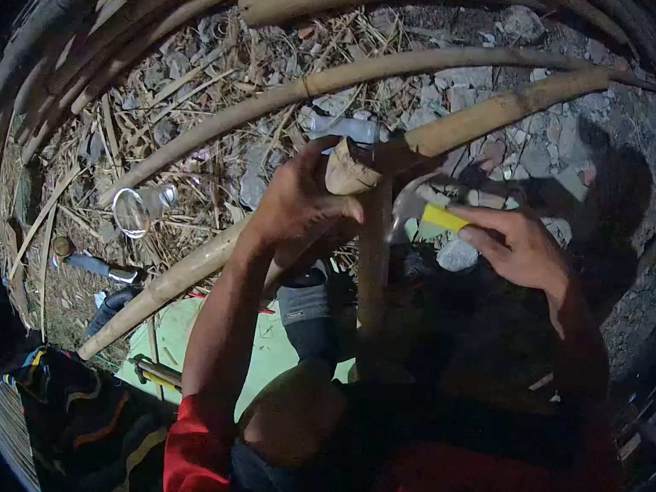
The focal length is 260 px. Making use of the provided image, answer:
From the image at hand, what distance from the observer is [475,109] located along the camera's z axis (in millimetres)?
334

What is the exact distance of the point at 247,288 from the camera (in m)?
0.283

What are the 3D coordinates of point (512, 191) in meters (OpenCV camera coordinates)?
(0.370, -0.110, 0.423)

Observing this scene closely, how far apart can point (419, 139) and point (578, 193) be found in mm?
484

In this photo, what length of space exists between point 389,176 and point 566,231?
0.493 m

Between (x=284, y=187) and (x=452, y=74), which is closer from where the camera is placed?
(x=284, y=187)

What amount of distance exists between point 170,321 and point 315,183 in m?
0.555

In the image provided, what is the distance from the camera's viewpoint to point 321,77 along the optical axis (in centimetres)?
33.4

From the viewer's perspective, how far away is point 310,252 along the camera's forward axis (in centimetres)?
47.6

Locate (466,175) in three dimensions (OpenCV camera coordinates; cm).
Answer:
(25.4, -13.0, 42.0)

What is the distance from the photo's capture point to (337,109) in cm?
39.4

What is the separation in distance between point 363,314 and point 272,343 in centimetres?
23.7

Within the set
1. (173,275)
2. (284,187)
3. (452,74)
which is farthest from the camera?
(173,275)

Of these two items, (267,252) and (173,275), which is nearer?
(267,252)

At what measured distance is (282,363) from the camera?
0.601 metres

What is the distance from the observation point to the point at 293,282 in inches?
19.06

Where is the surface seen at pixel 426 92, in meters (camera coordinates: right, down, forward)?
(0.167, -0.267, 0.375)

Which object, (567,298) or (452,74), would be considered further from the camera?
(567,298)

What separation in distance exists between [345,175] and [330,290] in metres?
0.254

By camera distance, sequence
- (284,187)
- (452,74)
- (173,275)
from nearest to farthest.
(284,187)
(452,74)
(173,275)

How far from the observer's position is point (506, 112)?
322 millimetres

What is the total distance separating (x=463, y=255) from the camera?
0.455 m

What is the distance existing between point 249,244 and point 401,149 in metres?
0.294
